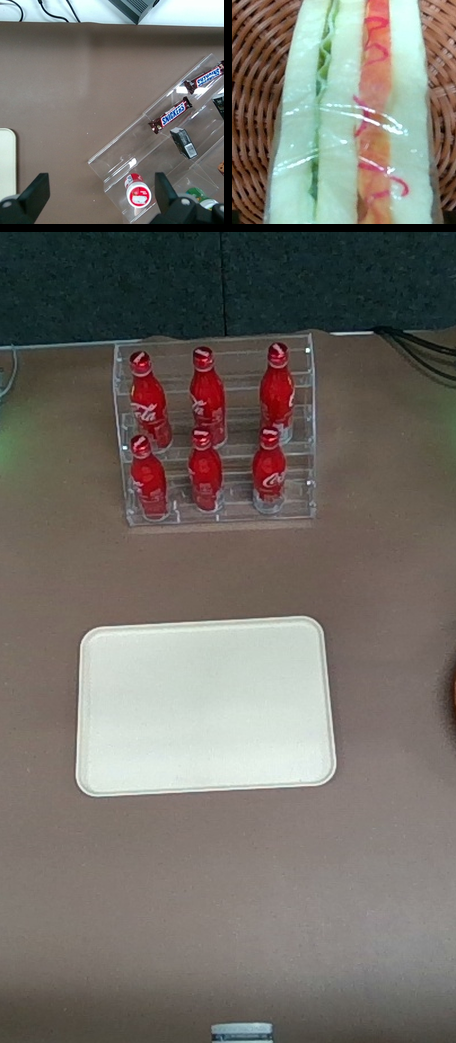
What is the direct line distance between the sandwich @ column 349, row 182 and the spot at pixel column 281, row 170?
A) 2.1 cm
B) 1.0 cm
A
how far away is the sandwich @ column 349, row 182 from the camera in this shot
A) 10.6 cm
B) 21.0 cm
A
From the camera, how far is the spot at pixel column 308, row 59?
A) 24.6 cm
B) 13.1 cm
B
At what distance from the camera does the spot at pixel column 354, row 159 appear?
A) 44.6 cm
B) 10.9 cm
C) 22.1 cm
B
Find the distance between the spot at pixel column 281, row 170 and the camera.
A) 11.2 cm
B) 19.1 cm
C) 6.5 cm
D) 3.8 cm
A
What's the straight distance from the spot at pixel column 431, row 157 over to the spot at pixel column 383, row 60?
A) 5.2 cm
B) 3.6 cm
B
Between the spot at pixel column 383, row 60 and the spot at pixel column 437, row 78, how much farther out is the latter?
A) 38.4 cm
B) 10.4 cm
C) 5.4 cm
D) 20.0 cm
C
